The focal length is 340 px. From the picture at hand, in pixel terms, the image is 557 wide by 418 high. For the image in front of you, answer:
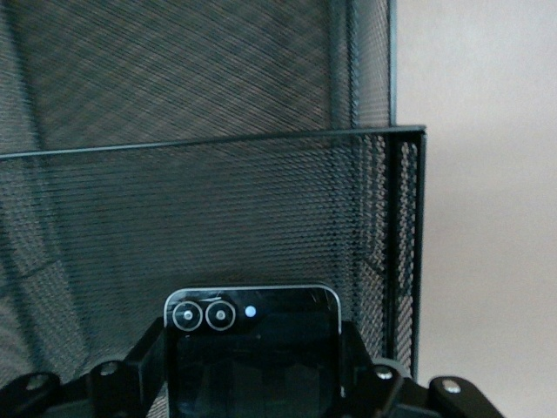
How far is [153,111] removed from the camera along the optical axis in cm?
26.9

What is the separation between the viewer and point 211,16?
0.256m

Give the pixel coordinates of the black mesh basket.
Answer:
(261,144)

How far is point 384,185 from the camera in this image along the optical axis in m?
0.188

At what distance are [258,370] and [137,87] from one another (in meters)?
0.227

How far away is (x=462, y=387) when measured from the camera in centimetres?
9.8

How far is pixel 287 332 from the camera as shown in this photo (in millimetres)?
148

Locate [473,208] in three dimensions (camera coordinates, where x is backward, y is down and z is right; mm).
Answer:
(-319, -2, 184)

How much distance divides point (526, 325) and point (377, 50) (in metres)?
0.344

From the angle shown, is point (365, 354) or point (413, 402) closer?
point (413, 402)

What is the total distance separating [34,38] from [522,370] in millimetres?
559

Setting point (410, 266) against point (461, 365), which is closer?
point (410, 266)

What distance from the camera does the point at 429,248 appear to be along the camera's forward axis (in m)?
0.324

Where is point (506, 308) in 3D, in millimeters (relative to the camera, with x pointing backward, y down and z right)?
(-350, 103, 237)

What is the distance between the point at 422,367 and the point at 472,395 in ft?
0.985

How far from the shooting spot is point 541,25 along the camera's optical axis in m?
0.286

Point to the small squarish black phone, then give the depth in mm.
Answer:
(252, 344), 147 mm

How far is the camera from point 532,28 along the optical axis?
286 mm

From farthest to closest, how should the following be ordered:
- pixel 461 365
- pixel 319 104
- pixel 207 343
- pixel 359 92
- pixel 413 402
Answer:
pixel 461 365
pixel 319 104
pixel 359 92
pixel 207 343
pixel 413 402
